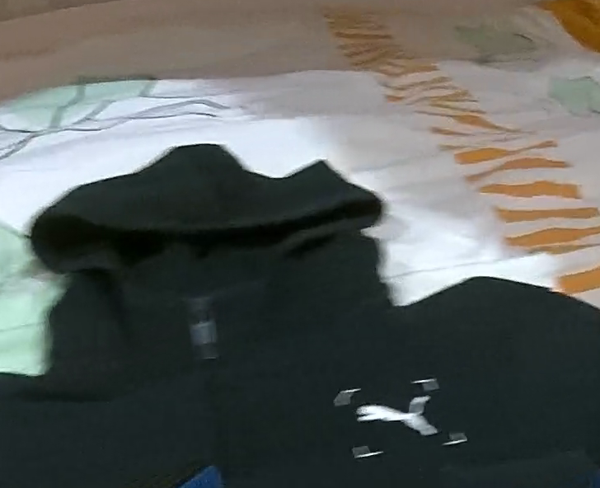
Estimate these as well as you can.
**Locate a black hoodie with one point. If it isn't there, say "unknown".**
[266, 374]

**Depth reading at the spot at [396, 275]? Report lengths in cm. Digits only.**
37.3

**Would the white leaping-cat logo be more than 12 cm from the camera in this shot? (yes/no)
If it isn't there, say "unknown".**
yes

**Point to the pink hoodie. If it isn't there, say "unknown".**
unknown

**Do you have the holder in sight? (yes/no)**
no

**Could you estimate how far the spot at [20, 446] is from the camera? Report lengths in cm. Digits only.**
24.3

